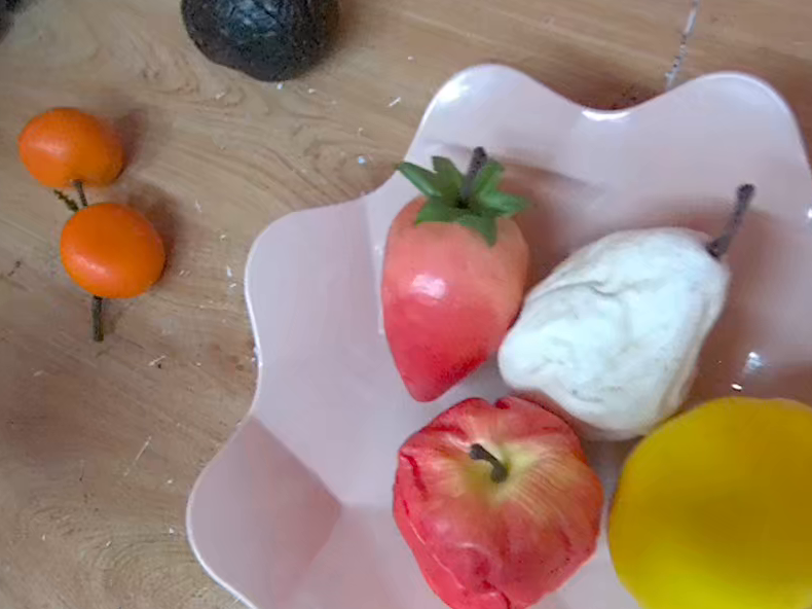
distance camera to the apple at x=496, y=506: 21cm
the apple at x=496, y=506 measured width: 6cm
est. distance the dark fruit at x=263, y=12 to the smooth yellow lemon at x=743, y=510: 28cm
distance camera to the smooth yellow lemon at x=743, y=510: 19cm
